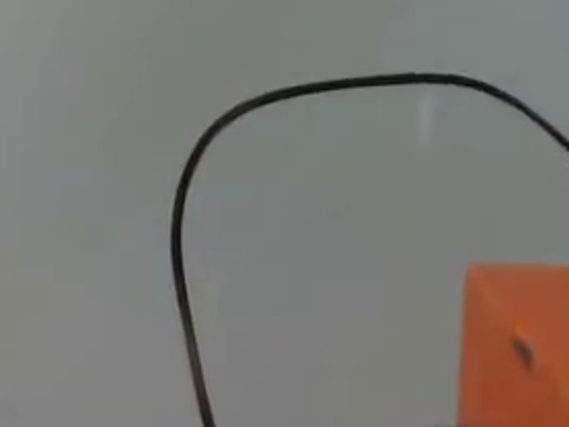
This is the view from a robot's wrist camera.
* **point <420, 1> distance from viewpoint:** 9.6 inches.
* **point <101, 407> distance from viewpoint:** 9.2 inches.
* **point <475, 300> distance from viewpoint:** 5.4 inches.
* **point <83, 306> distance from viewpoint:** 9.2 inches.
